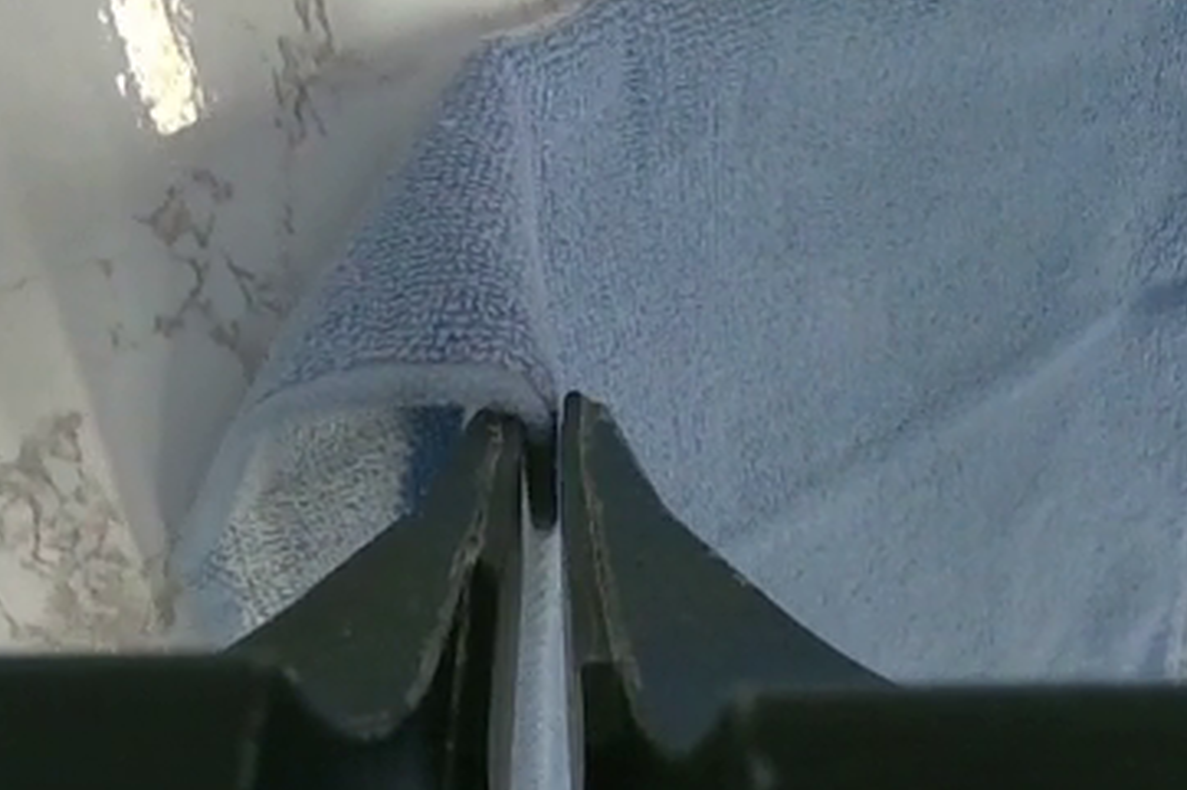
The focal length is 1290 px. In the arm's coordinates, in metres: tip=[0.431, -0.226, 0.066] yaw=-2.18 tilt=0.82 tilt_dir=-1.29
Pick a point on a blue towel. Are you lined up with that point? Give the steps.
Blue towel: at (900, 227)
Going straight down, the gripper lands at: (535, 425)
Error right in the picture ≈ 0.112 m
Error up in the picture ≈ -0.002 m
Picture right, in the arm's axes = (cos(yaw), sin(yaw)) = (cos(-2.18), sin(-2.18)) = (-0.572, -0.820)
Picture up, in the arm's axes = (-sin(yaw), cos(yaw)) = (0.820, -0.572)
Move = error right · picture right + error up · picture up = 0.112 · (-0.572, -0.820) + (-0.002) · (0.820, -0.572) = (-0.066, -0.091) m
New position = tip + move = (0.431, -0.226) + (-0.066, -0.091) = (0.365, -0.317) m
Distance to move = √((-0.066)² + (-0.091)²) = 0.112 m
Lined up (within 0.02 m)? 0.112 ≥ 0.02, so no
